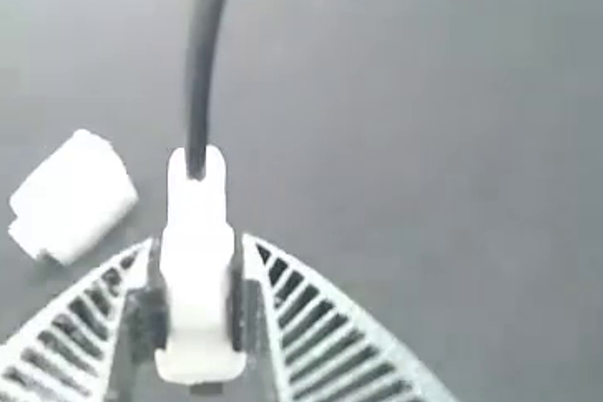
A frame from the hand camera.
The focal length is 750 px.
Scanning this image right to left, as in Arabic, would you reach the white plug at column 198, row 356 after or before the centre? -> after
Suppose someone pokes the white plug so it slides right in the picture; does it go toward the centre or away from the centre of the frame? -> toward the centre
